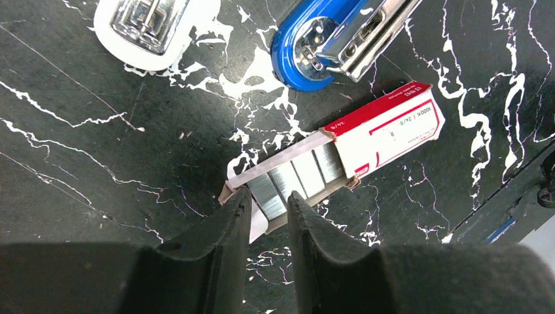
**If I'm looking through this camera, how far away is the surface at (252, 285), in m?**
0.194 m

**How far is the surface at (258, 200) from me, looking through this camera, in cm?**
15.5 cm

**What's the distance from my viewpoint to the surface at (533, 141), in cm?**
26.0 cm

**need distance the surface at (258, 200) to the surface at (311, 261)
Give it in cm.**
9.0 cm

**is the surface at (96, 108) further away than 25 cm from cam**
No

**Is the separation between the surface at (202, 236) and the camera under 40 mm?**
No

